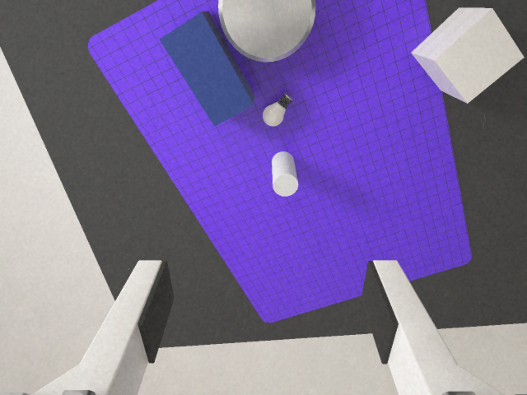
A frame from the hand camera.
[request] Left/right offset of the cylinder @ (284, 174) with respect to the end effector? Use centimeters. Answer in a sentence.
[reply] Lining my fingers up with the cylinder @ (284, 174) takes a sideways move of 1.8 cm to the right.
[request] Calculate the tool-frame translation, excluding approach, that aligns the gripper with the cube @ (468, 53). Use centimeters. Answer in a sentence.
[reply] The lateral and vertical move bringing the gripper in line with the cube @ (468, 53) is 17.2 cm to the right and 4.3 cm up.
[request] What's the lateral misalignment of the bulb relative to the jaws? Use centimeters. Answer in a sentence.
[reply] The lateral offset of the bulb from the gripper fingertips is 1.1 cm to the right.
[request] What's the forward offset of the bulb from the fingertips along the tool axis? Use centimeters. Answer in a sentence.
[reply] Along the tool axis, the bulb sits beyond the tool tip by 26.4 cm.
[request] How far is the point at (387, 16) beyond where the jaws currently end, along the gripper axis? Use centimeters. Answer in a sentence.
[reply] The fingertips would draw even with the point at (387, 16) after a forward move of 28.5 cm.
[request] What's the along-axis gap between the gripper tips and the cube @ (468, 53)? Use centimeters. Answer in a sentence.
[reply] The axial distance from the jaws to the cube @ (468, 53) is 23.0 cm.
